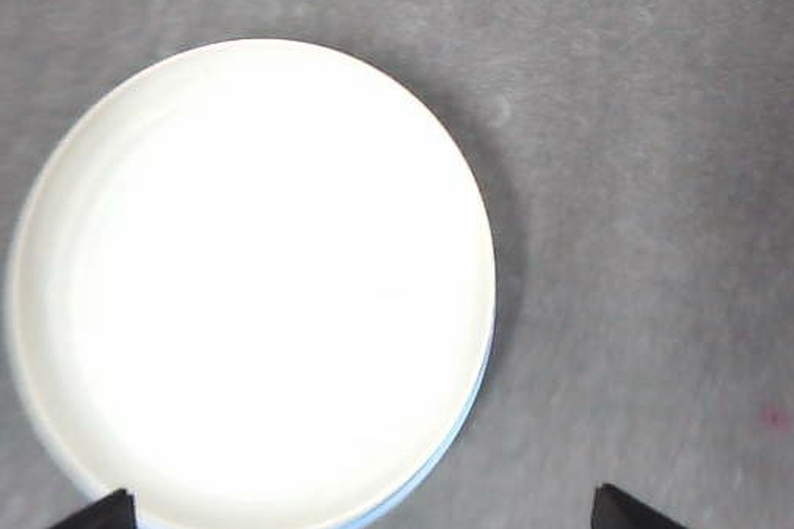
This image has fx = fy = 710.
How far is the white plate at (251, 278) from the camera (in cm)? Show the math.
Physical span ≈ 22.0 cm
Edges: (7, 299), (493, 299)
Span in the image = 493 − 7 = 486 px
Distance = focal length × physical span / span in the image = 710 × 22.0 / 486 = 32.1 cm
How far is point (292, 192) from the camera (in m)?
0.328
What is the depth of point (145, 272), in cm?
32.9
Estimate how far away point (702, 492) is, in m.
0.276
